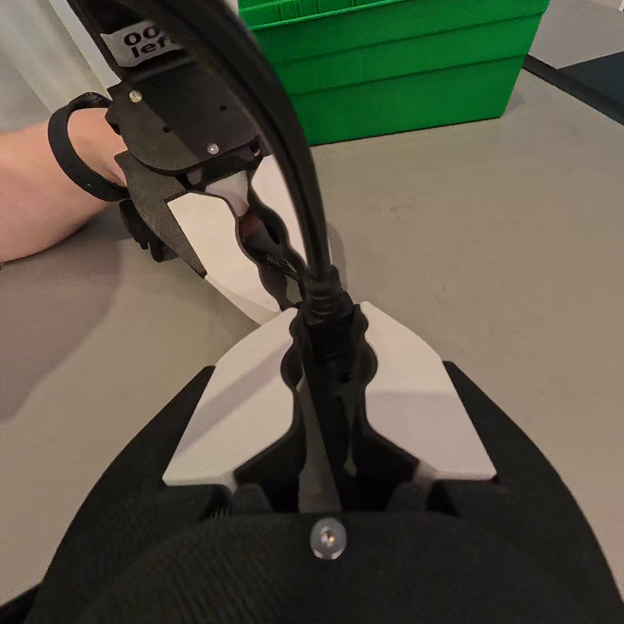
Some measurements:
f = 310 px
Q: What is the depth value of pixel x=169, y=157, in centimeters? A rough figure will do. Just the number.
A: 16
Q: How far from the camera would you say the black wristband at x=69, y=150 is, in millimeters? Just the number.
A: 238
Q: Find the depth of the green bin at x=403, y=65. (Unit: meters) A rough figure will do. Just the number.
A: 0.27
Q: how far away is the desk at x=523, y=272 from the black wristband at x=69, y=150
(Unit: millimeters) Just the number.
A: 326
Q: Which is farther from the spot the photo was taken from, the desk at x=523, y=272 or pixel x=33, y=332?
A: pixel x=33, y=332
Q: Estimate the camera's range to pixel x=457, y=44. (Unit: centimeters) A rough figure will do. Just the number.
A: 25
